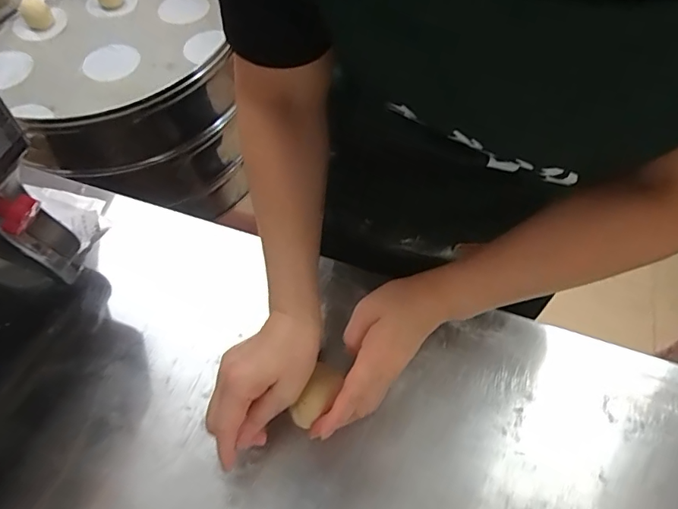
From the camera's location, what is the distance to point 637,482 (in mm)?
431

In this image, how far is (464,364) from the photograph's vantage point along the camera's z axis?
0.477 meters

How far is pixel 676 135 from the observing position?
26.3 cm

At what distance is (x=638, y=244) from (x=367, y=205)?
25.4 centimetres

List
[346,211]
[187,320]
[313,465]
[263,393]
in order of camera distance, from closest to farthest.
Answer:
1. [263,393]
2. [313,465]
3. [346,211]
4. [187,320]

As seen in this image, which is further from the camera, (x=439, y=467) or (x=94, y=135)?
(x=94, y=135)

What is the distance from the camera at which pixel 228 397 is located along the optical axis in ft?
1.230

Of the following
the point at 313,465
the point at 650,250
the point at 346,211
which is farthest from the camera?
the point at 346,211

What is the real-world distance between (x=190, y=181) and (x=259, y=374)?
54.3 cm

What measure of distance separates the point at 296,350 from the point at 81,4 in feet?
2.822

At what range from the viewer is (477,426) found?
44.9cm

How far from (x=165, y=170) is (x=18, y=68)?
309 millimetres

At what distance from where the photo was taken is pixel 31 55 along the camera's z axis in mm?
820

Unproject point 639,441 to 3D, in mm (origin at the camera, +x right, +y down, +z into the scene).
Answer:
(278, 173, 444)

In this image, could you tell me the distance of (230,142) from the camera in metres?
0.850

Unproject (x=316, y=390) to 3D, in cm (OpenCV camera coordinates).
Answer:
(-1.9, 11.7, 41.2)

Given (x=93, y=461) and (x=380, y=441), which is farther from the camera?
(x=93, y=461)

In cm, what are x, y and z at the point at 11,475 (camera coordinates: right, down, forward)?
(-39.1, 26.2, 58.0)

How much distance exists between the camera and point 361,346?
0.407 m

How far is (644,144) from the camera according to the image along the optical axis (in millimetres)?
278

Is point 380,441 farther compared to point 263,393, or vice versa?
point 380,441

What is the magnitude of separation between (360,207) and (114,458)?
1.618 ft

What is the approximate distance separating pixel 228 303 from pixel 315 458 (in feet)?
1.303
